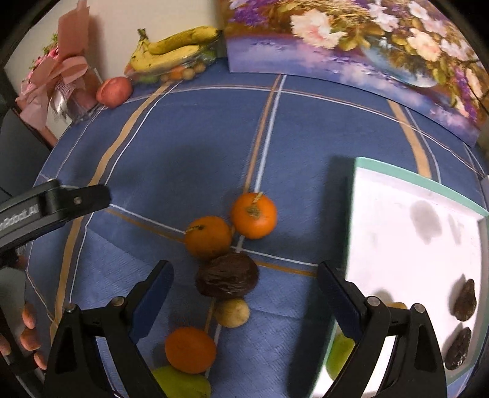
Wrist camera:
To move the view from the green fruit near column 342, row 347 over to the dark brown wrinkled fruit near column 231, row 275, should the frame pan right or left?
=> left
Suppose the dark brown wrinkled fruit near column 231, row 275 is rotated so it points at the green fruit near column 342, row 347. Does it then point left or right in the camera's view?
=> right
